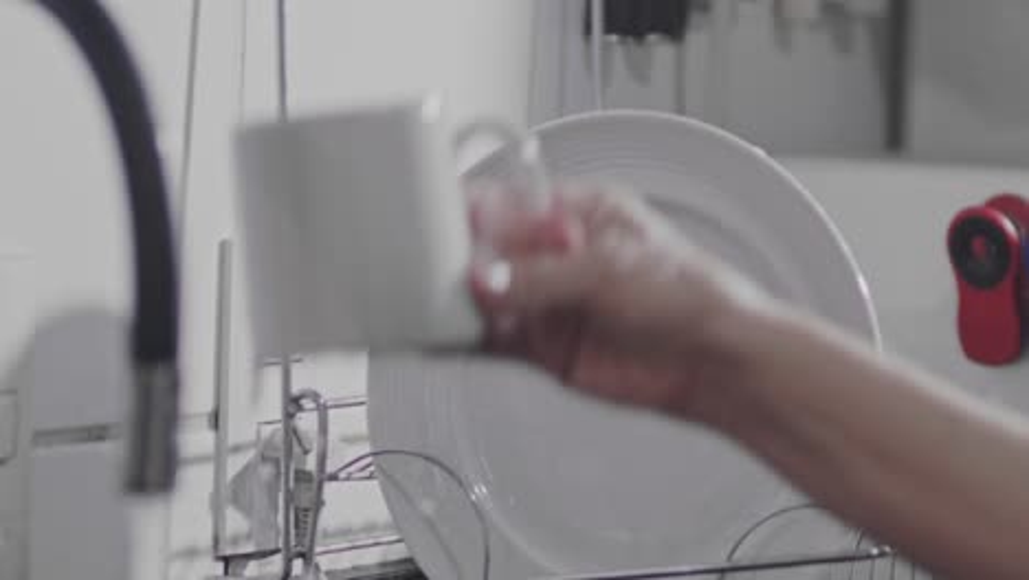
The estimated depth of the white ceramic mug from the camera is 29 inches.
